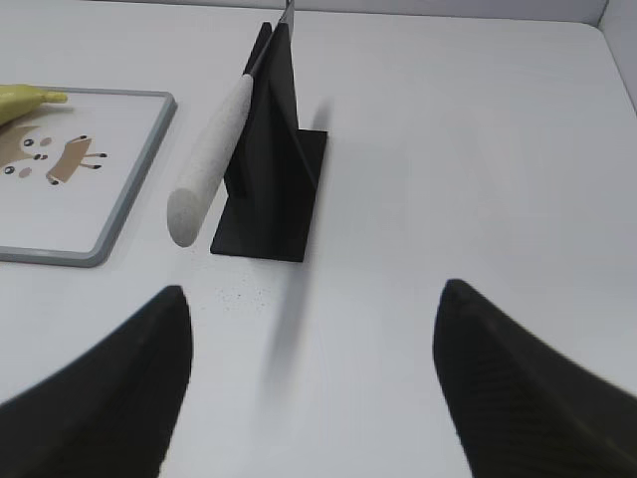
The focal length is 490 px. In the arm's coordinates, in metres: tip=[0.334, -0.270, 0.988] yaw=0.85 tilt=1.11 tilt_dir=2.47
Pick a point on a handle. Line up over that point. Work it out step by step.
Handle: at (191, 198)
Spot straight below the gripper: below the image
Error right in the image ≈ -0.068 m
Error up in the image ≈ 0.109 m
Image right, in the arm's axes = (cos(yaw), sin(yaw)) = (cos(0.85), sin(0.85)) = (0.660, 0.751)
Image up, in the arm's axes = (-sin(yaw), cos(yaw)) = (-0.751, 0.660)
Move = error right × image right + error up × image up = -0.068 × (0.660, 0.751) + 0.109 × (-0.751, 0.660) = (-0.127, 0.021) m
New position = tip + move = (0.334, -0.270) + (-0.127, 0.021) = (0.207, -0.249) m
Length of the move = √((-0.127)² + 0.021²) = 0.129 m
Lined up to begin with (within 0.02 m)? 0.129 ≥ 0.02, so no
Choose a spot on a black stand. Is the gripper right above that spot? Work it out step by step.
Black stand: at (273, 173)
Spot straight below the gripper: below the image
Error right in the image ≈ -0.045 m
Error up in the image ≈ 0.216 m
Image right, in the arm's axes = (cos(yaw), sin(yaw)) = (cos(0.85), sin(0.85)) = (0.660, 0.751)
Image up, in the arm's axes = (-sin(yaw), cos(yaw)) = (-0.751, 0.660)
Move = error right × image right + error up × image up = -0.045 × (0.660, 0.751) + 0.216 × (-0.751, 0.660) = (-0.192, 0.109) m
New position = tip + move = (0.334, -0.270) + (-0.192, 0.109) = (0.142, -0.161) m
Length of the move = √((-0.192)² + 0.109²) = 0.221 m
Lined up (within 0.02 m)? 0.221 ≥ 0.02, so no
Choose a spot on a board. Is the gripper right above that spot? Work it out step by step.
Board: at (76, 158)
Spot straight below the gripper: below the image
Error right in the image ≈ -0.244 m
Error up in the image ≈ 0.291 m
Image right, in the arm's axes = (cos(yaw), sin(yaw)) = (cos(0.85), sin(0.85)) = (0.660, 0.751)
Image up, in the arm's axes = (-sin(yaw), cos(yaw)) = (-0.751, 0.660)
Move = error right × image right + error up × image up = -0.244 × (0.660, 0.751) + 0.291 × (-0.751, 0.660) = (-0.380, 0.009) m
New position = tip + move = (0.334, -0.270) + (-0.380, 0.009) = (-0.046, -0.261) m
Length of the move = √((-0.380)² + 0.009²) = 0.380 m
Lined up (within 0.02 m)? 0.380 ≥ 0.02, so no
